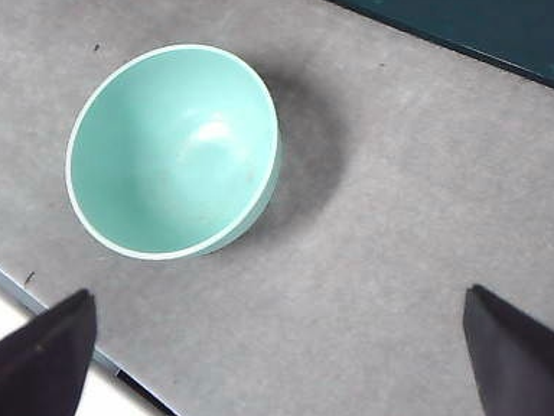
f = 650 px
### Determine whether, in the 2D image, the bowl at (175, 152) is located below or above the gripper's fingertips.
above

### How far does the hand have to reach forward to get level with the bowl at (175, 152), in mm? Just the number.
262

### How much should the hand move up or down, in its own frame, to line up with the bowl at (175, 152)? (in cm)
down: 7.0

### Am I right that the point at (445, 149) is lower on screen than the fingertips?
no

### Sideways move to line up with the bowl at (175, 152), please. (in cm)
left: 6.3

